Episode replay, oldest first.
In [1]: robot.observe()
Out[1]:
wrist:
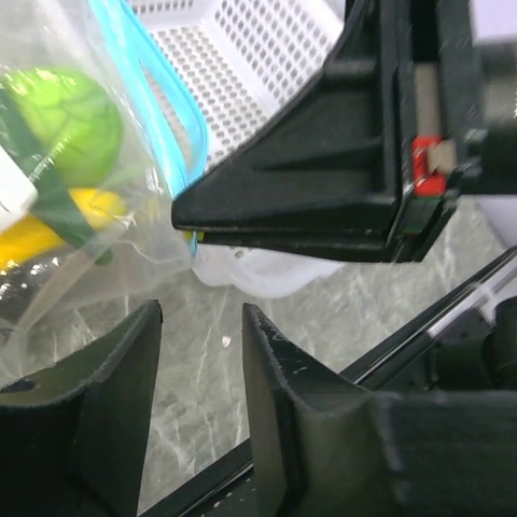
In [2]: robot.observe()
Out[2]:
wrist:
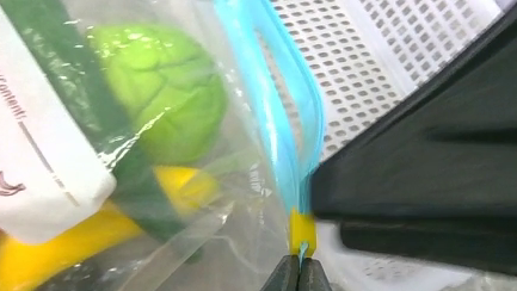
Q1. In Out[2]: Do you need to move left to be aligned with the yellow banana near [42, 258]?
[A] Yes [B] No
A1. A

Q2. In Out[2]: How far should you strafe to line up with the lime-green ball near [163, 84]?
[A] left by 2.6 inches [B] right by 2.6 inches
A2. A

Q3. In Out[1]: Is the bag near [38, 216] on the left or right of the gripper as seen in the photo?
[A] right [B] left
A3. B

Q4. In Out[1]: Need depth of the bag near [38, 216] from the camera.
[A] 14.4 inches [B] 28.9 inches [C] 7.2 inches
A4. C

